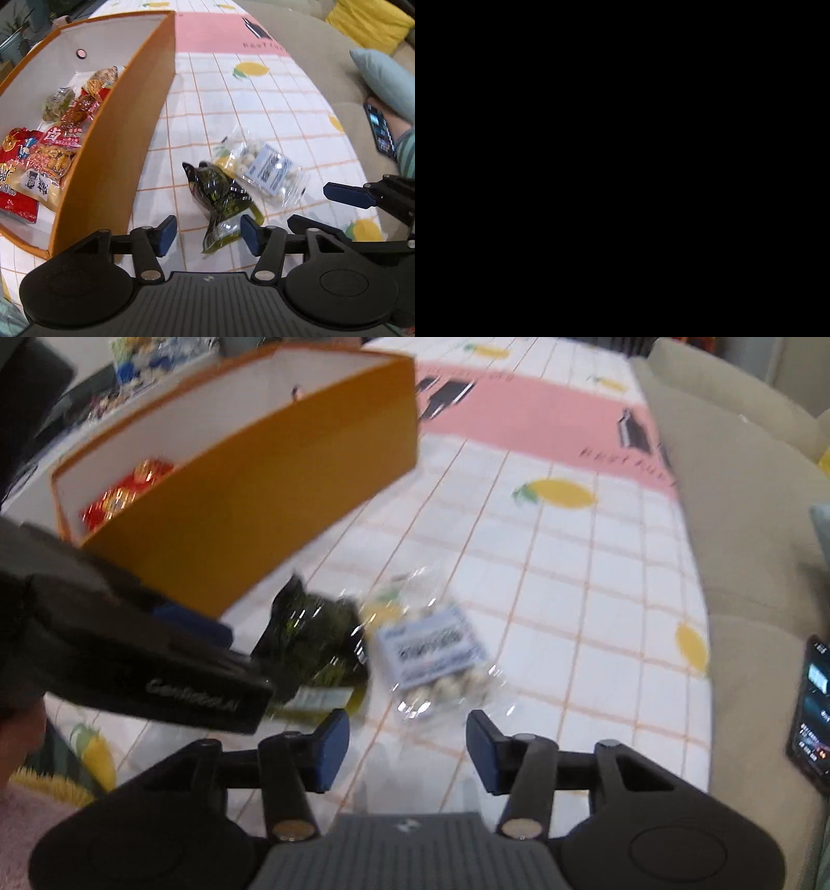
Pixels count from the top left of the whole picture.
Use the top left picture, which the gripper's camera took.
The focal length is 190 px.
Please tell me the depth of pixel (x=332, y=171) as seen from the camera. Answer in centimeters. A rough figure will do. 24 centimeters
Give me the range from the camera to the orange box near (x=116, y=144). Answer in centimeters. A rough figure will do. 13 centimeters
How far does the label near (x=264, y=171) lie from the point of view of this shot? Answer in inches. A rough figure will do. 8 inches
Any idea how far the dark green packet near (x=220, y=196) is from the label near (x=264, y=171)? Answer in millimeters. 63 millimeters
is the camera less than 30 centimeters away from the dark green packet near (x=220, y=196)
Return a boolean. true
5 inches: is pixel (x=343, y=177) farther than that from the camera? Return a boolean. true
